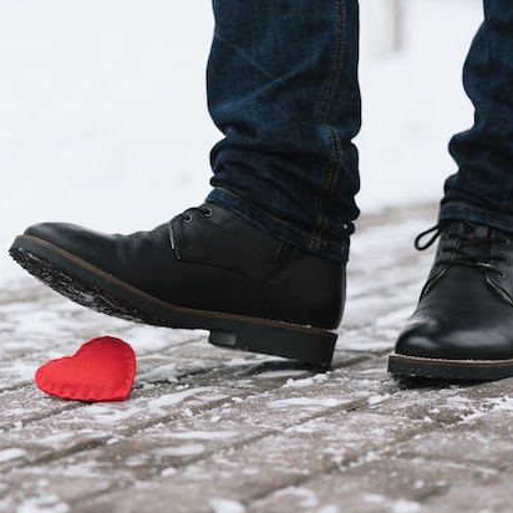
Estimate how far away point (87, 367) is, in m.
2.097
